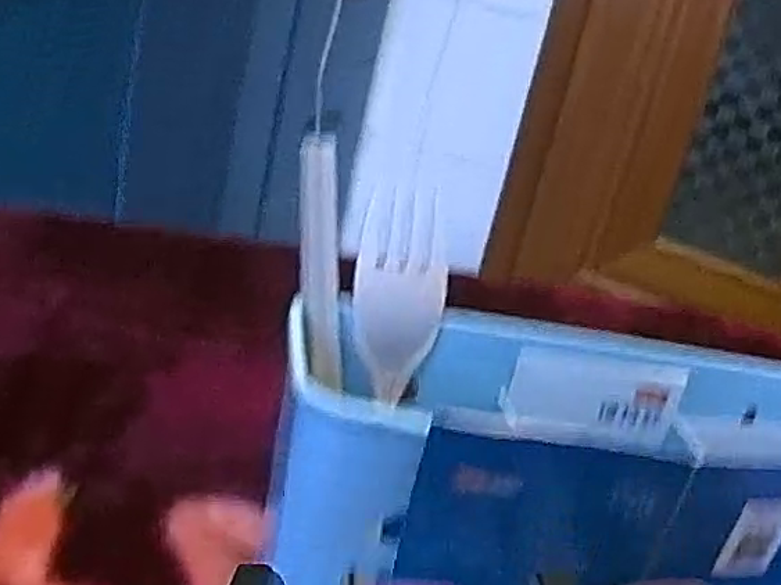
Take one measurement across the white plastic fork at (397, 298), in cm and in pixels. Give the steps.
Physical size ~ 2.6 cm
Endpoints: (353, 298), (445, 298)
Size in pixels = 445 - 353 = 92 px
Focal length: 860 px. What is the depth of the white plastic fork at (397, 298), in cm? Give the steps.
Depth = focal length * physical size / size in pixels = 860 * 2.6 / 92 = 24.3 cm
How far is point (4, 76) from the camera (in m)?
0.655
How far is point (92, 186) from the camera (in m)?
0.857
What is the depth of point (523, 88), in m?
1.483
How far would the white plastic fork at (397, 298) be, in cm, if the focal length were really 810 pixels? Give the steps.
Depth = focal length * physical size / size in pixels = 810 * 2.6 / 92 = 22.9 cm
